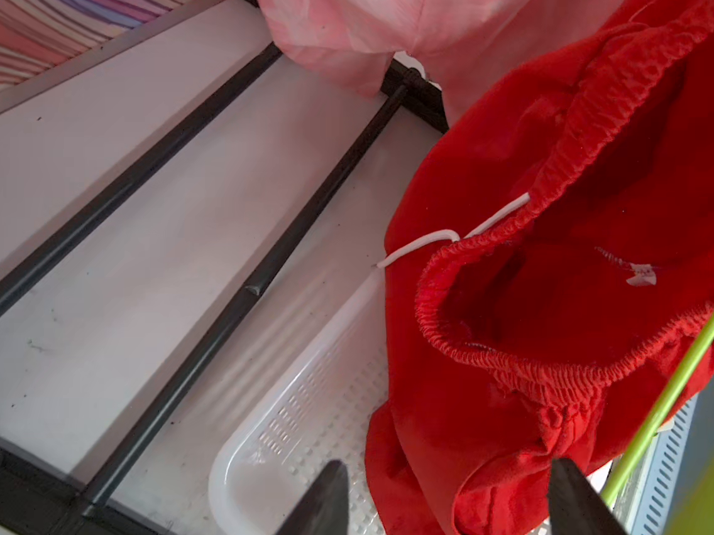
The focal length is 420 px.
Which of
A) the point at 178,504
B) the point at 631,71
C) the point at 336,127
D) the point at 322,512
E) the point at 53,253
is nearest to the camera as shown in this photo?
the point at 322,512

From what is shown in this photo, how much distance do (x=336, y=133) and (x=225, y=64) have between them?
0.533 ft

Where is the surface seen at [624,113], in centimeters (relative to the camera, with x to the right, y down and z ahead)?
(8.9, -4.9, 12.4)

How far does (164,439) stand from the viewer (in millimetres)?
429

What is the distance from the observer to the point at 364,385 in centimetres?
45.0

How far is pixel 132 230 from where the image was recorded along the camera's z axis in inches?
19.33

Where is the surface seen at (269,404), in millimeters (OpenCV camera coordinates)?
(-62, 98, 350)

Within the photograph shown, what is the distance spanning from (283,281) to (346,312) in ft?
0.44

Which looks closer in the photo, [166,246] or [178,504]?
[178,504]

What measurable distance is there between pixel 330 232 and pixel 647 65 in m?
0.42

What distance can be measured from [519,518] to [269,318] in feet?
0.99

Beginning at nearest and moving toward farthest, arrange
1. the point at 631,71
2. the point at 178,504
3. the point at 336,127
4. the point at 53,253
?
the point at 631,71 < the point at 178,504 < the point at 53,253 < the point at 336,127

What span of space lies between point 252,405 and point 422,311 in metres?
0.28

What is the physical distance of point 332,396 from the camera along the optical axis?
1.420ft

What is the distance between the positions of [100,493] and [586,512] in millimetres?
415

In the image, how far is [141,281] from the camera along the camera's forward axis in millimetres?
475

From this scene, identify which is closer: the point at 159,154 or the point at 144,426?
the point at 144,426

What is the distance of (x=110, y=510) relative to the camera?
0.39 m

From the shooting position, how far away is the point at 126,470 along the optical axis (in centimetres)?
40.4

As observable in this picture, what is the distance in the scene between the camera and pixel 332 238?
518 mm

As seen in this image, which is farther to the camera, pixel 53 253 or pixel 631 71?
pixel 53 253

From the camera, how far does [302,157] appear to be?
54.9 centimetres

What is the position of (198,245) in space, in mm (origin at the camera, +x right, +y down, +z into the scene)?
(-160, -23, 494)
